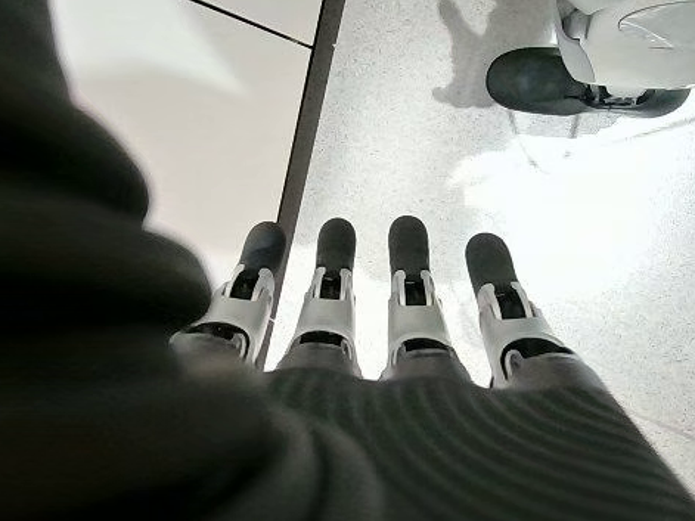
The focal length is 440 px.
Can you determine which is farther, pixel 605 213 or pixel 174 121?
pixel 605 213

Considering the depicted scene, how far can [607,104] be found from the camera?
40.0 cm

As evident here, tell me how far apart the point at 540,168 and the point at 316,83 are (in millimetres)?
259

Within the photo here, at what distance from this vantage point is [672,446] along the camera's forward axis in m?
0.46

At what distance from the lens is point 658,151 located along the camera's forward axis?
16.32 inches

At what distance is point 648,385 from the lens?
46.0 centimetres

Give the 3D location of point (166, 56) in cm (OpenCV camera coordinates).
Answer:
(-12.5, -14.0, 29.3)

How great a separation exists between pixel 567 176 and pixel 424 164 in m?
0.15

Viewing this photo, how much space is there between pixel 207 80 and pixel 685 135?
0.43 metres

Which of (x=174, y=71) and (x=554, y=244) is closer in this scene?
(x=174, y=71)

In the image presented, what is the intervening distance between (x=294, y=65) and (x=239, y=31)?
0.09 metres

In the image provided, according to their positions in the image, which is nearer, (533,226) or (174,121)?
(174,121)

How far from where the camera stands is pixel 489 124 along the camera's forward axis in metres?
0.48

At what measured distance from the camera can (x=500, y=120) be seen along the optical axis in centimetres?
47.1

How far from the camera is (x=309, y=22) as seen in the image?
1.402 ft

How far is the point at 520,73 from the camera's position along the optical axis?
0.42 m

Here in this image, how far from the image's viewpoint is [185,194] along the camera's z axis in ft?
1.16

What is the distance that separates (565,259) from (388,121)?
25.3 cm

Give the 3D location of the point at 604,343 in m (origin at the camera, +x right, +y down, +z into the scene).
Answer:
(0.271, 0.087, 0.470)

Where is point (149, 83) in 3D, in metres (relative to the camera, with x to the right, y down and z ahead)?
(-0.133, -0.119, 0.287)

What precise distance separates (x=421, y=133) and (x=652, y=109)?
0.730 ft
